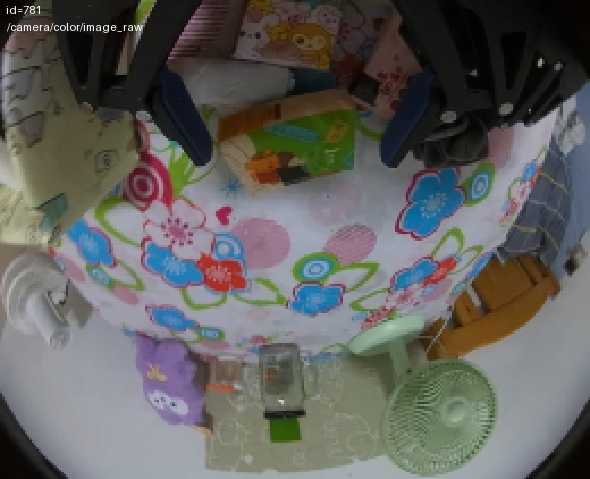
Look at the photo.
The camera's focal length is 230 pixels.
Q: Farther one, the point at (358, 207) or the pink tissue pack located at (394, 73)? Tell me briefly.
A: The point at (358, 207) is the farther one.
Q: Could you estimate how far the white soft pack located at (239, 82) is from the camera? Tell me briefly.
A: It's about 0.099 m away.
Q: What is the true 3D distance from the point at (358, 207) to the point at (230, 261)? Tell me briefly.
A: Roughly 0.128 m in a straight line.
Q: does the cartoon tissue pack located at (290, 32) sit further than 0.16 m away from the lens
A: No
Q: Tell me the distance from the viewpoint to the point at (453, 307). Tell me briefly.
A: 0.530 m.
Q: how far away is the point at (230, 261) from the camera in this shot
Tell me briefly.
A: The point at (230, 261) sits about 0.210 m away.
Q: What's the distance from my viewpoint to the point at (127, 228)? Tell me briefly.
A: I'd say 0.169 m.
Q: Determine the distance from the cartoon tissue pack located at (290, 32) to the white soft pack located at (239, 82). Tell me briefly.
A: Around 0.038 m.
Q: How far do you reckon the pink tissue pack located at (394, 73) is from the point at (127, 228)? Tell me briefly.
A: Around 0.246 m, point to point.
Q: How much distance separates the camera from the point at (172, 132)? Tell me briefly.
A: Around 0.078 m.
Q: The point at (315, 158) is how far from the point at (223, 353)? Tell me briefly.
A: Looks like 0.422 m.
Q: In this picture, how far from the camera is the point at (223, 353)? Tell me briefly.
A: About 0.384 m.
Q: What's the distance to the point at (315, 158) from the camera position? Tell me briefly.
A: Estimated at 0.119 m.
